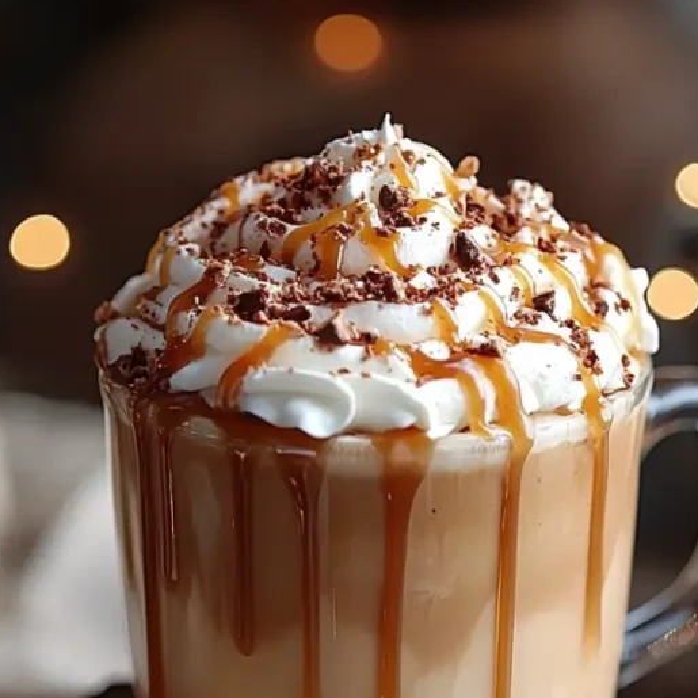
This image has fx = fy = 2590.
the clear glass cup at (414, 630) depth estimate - 45.4 centimetres
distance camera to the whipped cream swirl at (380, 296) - 44.0 centimetres
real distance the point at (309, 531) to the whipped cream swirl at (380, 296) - 4.2 centimetres
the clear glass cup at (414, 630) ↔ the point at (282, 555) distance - 2.7 centimetres
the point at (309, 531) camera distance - 44.6 centimetres
